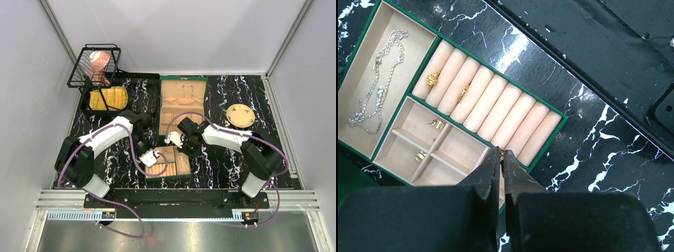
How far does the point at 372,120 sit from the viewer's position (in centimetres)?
23.6

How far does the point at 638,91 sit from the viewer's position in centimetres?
21.5

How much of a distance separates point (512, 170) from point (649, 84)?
19.4cm

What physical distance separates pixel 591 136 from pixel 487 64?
0.440ft

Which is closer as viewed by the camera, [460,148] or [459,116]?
[459,116]

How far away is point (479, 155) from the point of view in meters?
0.236

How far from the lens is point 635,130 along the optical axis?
22.3 centimetres

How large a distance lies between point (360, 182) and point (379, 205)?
257 mm

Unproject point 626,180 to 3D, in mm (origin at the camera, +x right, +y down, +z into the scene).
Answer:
(136, 61, 232)

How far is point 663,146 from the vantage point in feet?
0.733

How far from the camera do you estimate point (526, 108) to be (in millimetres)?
211

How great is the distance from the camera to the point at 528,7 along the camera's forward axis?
0.211 metres

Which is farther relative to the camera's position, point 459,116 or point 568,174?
point 568,174

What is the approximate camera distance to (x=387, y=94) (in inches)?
9.07

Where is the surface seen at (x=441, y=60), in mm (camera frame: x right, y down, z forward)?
(-64, -64, 207)

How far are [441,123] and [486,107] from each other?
0.183 ft

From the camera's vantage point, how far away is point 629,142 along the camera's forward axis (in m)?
0.225

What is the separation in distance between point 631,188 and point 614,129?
0.234 feet

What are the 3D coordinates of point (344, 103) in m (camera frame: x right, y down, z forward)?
(-0.178, -0.025, 0.229)

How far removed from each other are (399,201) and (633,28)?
0.814 feet
